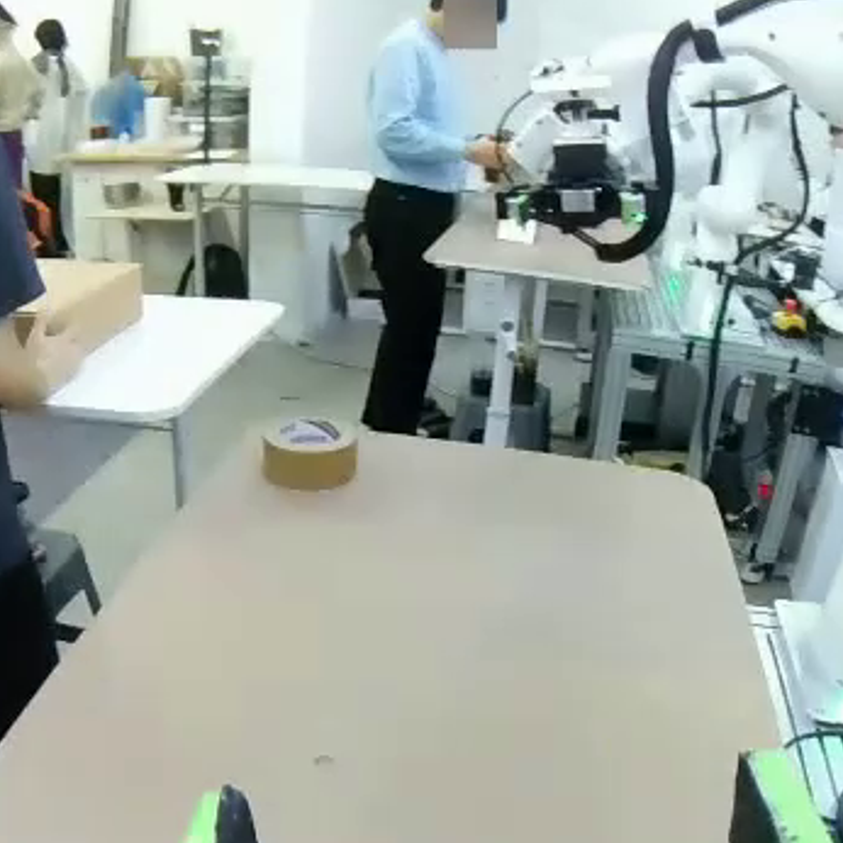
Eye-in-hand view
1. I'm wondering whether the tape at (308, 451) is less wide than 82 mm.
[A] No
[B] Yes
A
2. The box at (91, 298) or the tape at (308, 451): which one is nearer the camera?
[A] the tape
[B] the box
A
